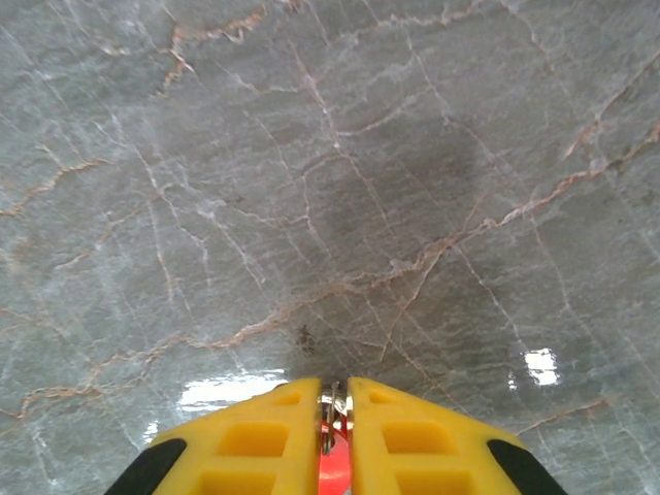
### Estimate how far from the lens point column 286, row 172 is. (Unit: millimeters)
About 94 millimeters from the camera.

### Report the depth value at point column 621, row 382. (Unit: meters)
Approximately 0.090 meters.

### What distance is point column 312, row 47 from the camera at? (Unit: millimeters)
Its depth is about 88 millimeters.

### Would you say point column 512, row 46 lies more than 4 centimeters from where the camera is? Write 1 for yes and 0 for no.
1

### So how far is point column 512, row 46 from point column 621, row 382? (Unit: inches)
Around 3.0 inches, point to point.

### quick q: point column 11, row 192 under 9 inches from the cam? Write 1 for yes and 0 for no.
1

